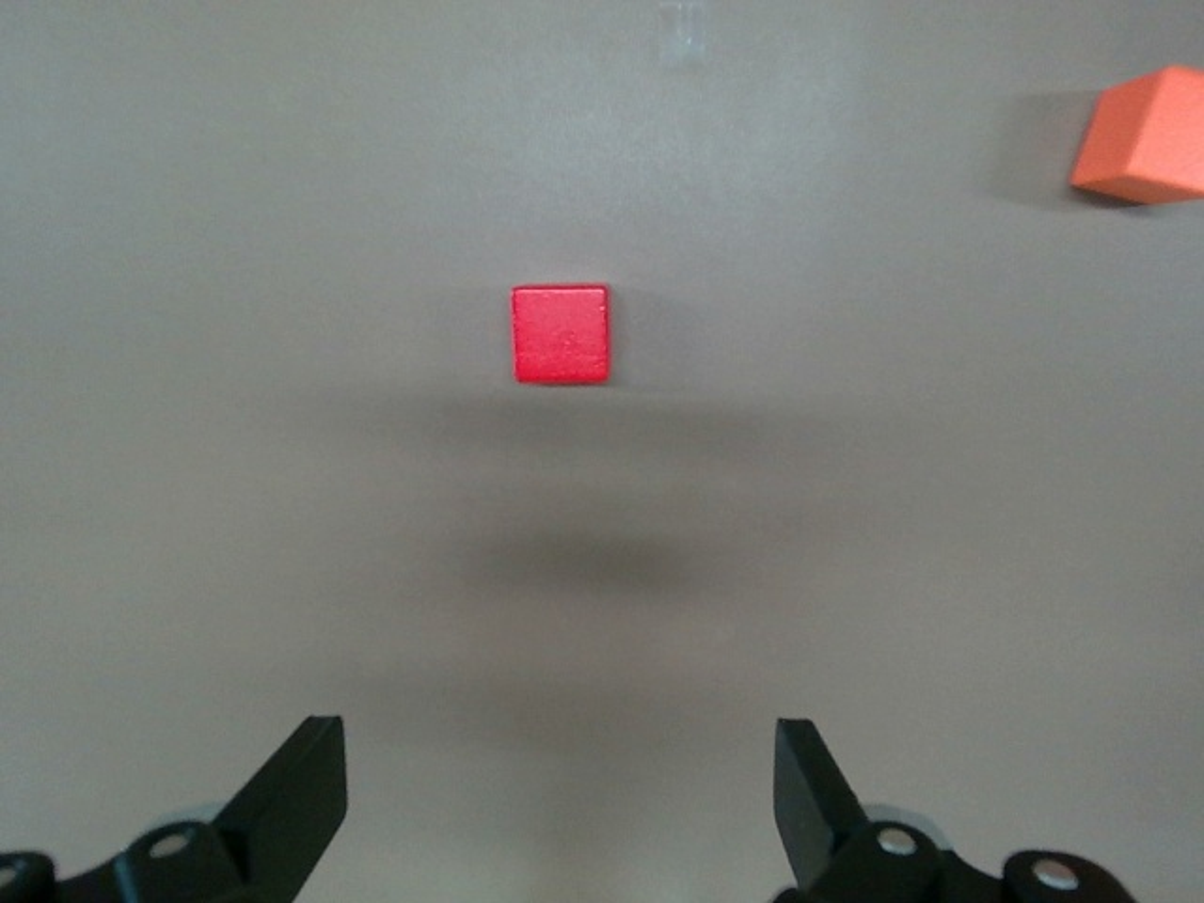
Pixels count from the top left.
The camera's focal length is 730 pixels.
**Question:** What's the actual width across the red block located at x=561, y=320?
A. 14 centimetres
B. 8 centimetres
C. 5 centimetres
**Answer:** C

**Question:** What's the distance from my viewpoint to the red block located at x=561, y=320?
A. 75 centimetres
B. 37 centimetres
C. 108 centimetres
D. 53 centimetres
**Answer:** B

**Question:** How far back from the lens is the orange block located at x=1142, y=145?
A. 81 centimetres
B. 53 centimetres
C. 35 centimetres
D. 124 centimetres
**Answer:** C

